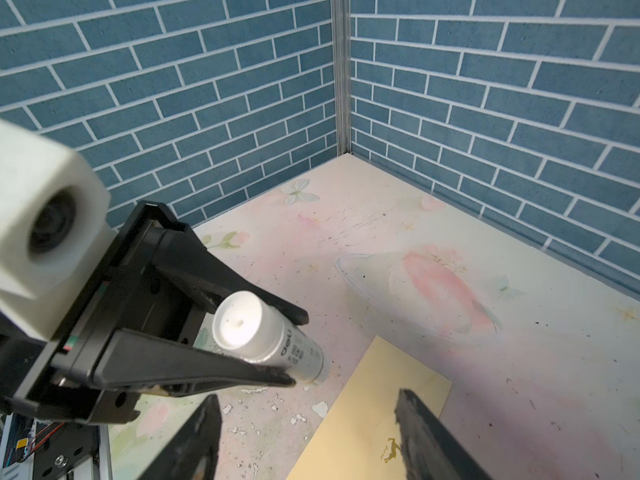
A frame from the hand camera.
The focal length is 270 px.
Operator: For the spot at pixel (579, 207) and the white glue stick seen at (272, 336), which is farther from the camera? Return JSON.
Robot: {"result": "spot at pixel (579, 207)"}
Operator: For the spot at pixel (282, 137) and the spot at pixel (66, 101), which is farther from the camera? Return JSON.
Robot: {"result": "spot at pixel (282, 137)"}
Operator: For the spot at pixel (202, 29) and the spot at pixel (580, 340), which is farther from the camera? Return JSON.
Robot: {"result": "spot at pixel (202, 29)"}
